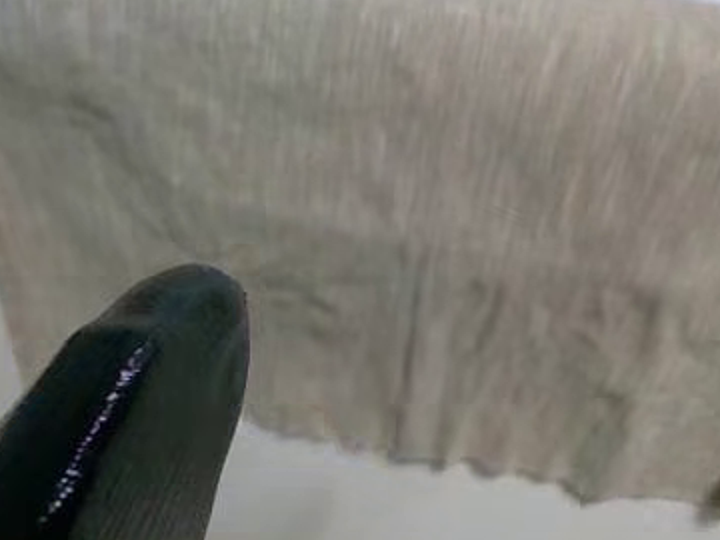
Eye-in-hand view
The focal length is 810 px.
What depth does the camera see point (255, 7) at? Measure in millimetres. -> around 290 millimetres
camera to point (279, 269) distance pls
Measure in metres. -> around 0.362 metres
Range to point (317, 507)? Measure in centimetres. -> around 51.8 centimetres
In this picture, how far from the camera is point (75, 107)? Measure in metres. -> around 0.331 metres
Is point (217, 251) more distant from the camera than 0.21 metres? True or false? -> true
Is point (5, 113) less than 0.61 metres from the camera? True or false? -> true
